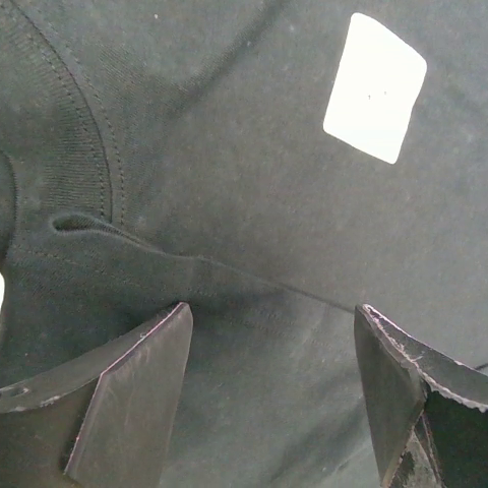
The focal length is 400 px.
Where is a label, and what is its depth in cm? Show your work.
Position in the image: (381, 71)
Opposite edges: (356, 148), (392, 32)
Size in the image = sqrt((392 - 356)^2 + (148 - 32)^2) = 121 px
True size ≈ 5.2 cm
Distance from the camera = focal length * true size / size in the image = 400 * 5.2 / 121 = 17.2 cm
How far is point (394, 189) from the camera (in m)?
0.20
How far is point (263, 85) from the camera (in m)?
0.14
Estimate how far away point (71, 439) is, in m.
0.07
